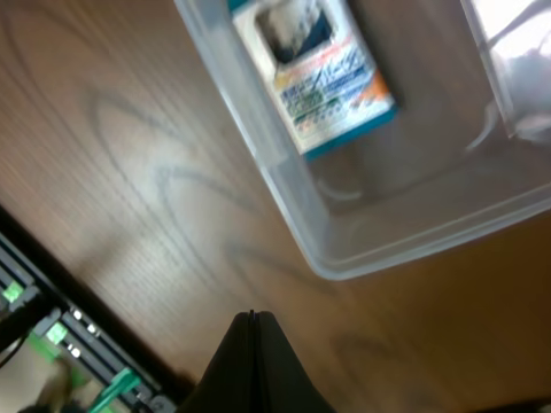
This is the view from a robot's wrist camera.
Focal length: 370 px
- Give the depth of the spot at pixel (261,189) relative to the camera. Roughly is fine. Write numbers in words.
- thirty-four centimetres
- Estimate, in the real 3D scene, the distance from the spot at pixel (543,275) to the spot at pixel (145,347). Roughly is fine. Write numbers in words.
- thirty-nine centimetres
- How far is the spot at pixel (77,63) away from the spot at pixel (224,380)? Roughly is fine. Write numbers in words.
- thirty-five centimetres
- How much farther from the camera is the spot at pixel (145,347) than the spot at pixel (77,63)? Roughly is fine. Write numbers in words.
- seven centimetres
- Estimate, in the real 3D scene, the distance from the spot at pixel (512,212) to the spot at pixel (495,195). Roughly is fine. Write numbers in words.
- two centimetres
- Does the spot at pixel (543,275) appear closer to the camera than the spot at pixel (224,380) in this picture? True or false?
- false
- I want to know how far the spot at pixel (512,212) is from the camera. Roughly is fine. Write numbers in words.
- thirty-two centimetres
